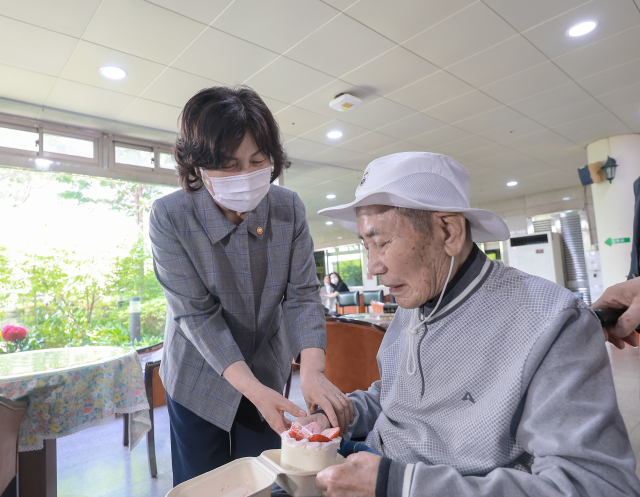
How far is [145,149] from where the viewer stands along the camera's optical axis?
5.79 metres

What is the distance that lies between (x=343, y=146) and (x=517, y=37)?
3.08 metres

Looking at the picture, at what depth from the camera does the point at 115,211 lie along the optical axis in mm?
5562

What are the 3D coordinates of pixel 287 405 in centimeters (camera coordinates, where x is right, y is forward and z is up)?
(-8, 106, -40)

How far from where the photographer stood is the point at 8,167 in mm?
4699

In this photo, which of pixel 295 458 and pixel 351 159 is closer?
pixel 295 458

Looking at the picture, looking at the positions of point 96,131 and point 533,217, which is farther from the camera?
point 533,217

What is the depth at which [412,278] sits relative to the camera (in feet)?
3.23

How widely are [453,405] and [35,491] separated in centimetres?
253

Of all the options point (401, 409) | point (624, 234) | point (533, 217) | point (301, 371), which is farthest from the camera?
point (533, 217)

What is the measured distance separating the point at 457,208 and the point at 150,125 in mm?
5244

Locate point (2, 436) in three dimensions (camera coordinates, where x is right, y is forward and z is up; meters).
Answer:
(-1.29, 1.71, -0.76)

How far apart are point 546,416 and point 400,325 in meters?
0.59

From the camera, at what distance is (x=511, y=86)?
471cm

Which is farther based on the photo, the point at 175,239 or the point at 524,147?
the point at 524,147

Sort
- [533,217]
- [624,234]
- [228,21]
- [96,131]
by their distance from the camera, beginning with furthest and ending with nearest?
1. [533,217]
2. [624,234]
3. [96,131]
4. [228,21]

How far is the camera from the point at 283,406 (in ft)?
3.48

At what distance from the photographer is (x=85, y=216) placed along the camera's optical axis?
5.30 m

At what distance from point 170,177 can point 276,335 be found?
511cm

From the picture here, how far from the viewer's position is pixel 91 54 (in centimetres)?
364

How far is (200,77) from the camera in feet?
13.7

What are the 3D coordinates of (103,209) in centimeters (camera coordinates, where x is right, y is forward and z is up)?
(-282, 547, 51)

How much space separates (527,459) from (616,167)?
7352 mm
